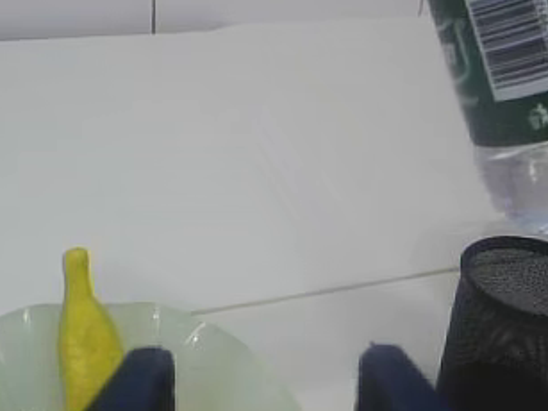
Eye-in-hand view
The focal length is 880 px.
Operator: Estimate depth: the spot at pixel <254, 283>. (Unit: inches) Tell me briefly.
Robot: The spot at pixel <254, 283> sits 26.0 in from the camera.
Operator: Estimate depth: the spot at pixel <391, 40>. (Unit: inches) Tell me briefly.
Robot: The spot at pixel <391, 40> sits 45.8 in from the camera.
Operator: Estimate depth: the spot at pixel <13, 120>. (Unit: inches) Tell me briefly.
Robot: The spot at pixel <13, 120> sits 34.2 in from the camera.
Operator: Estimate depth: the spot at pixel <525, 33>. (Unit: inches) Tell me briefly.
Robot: The spot at pixel <525, 33> sits 9.7 in from the camera.
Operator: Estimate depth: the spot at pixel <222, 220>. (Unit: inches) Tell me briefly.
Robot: The spot at pixel <222, 220> sits 28.9 in from the camera.
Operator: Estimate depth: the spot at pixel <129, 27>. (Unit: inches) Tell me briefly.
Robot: The spot at pixel <129, 27> sits 44.0 in from the camera.
